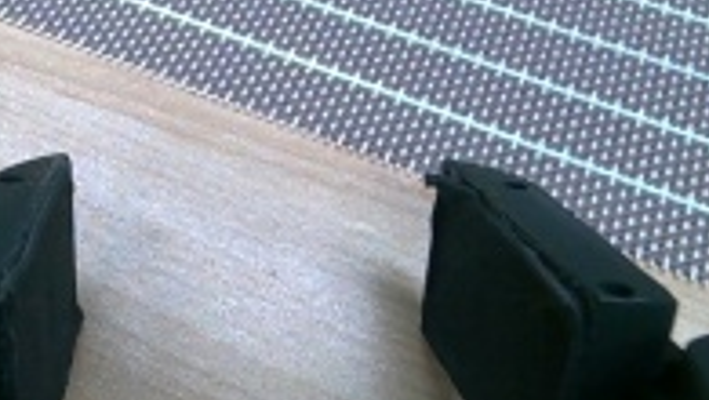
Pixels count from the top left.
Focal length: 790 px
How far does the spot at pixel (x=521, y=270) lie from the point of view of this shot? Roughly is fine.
0.08 meters
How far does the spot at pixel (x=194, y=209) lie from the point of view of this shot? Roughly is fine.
0.11 meters
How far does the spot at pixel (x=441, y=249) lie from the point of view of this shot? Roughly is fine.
0.09 meters
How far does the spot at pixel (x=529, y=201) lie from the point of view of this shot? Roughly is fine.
0.09 meters
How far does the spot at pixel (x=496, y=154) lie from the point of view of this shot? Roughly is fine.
0.13 meters
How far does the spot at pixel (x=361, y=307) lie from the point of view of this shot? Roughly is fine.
0.11 meters
